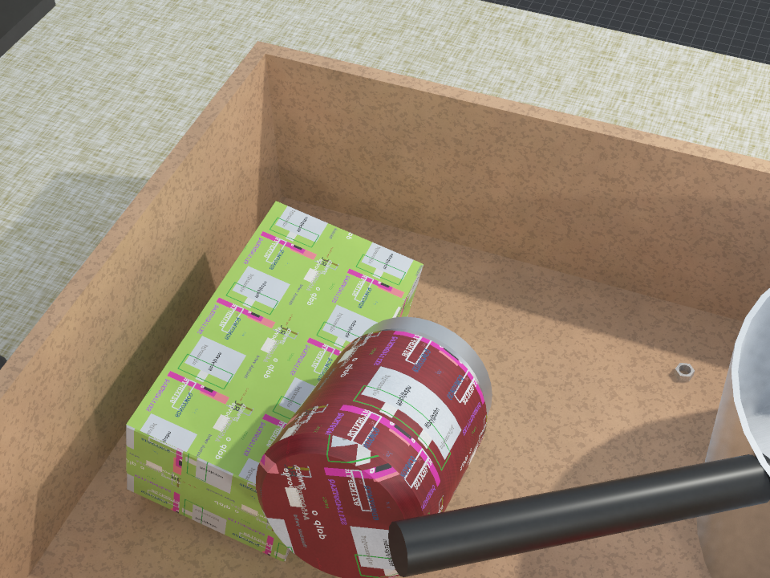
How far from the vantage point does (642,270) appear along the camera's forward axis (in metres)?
0.731

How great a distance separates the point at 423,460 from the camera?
0.514 meters

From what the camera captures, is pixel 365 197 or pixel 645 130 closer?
pixel 365 197

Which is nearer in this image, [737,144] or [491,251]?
[491,251]

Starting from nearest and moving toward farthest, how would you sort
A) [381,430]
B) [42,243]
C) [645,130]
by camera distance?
1. [381,430]
2. [42,243]
3. [645,130]

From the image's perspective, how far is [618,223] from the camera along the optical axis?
0.711 m

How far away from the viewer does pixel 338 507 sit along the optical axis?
1.687ft

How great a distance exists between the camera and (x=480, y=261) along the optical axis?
76.6 centimetres

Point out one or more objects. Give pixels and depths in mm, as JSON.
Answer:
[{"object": "nut", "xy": [684, 368], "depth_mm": 702}, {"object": "box", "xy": [257, 367], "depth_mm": 619}]

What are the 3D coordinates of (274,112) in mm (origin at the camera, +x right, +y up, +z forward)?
(-69, 110, 757)

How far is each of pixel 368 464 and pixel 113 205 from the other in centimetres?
38.3

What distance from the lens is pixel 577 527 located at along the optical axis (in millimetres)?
491

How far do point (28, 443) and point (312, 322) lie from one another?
156 mm

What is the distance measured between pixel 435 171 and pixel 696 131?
0.733 ft

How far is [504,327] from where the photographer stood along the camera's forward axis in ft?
2.391

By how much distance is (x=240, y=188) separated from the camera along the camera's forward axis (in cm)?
74.3

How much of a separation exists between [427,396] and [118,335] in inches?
7.69

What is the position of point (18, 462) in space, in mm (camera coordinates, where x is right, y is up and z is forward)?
(-177, -84, 584)
